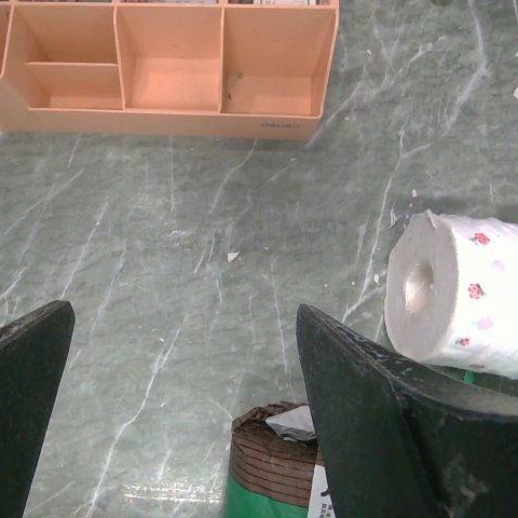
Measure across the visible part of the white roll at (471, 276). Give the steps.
Actual size ~ 9.7 cm
Opposite edges: (461, 368), (478, 220)
Size in pixels = sqrt((478 - 461)**2 + (368 - 220)**2) = 149 px
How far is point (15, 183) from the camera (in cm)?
39.1
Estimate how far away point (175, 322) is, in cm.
36.3
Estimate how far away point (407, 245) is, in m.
0.324
